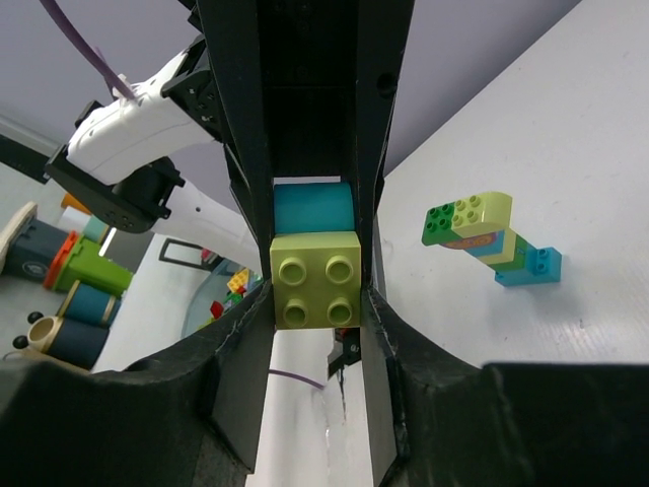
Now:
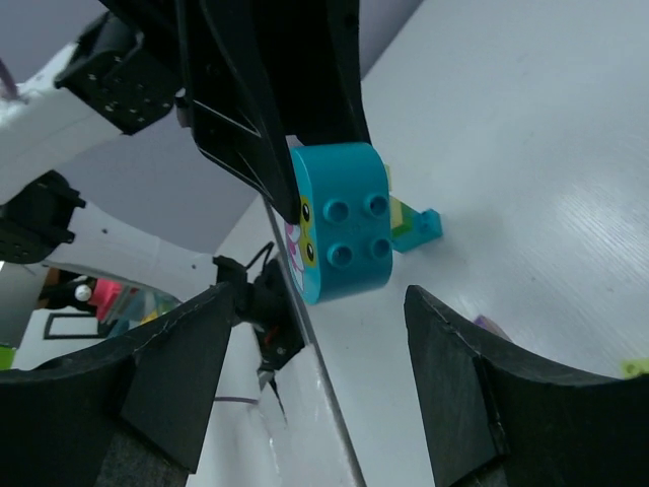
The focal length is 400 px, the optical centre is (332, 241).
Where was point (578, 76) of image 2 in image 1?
out of view
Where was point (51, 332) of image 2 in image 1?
[166, 254]
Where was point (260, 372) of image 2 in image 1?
[330, 361]
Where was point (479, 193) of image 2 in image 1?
[620, 243]
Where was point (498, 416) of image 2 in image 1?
on the gripper
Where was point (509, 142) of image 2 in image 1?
out of view
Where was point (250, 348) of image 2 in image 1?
[325, 333]
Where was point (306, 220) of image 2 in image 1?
moved
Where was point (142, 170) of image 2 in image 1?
hidden
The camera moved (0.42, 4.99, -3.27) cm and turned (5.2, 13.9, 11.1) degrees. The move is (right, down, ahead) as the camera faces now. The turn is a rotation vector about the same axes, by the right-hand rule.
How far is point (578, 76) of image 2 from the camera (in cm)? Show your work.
In image 1: out of view, so can't triangulate
Depth by eye ≈ 40.6 cm
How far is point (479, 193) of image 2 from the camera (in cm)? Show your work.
In image 1: (620, 243)
Lens distortion: small
Corrected for the turn = (620, 243) rotated by (-5.2, -13.9, -11.1) degrees = (492, 237)
Shift in y = 237 - 193 = 44 px
Pixels from centre = 237 - 241 = -4 px
Depth = (focal length × move down - pixels from centre × move ahead) / shift = (400 × 4.99 - (-4) × (-3.27)) / 44 = (1996 - 13.08) / 44 = 1982.92 / 44 = 45.1 cm
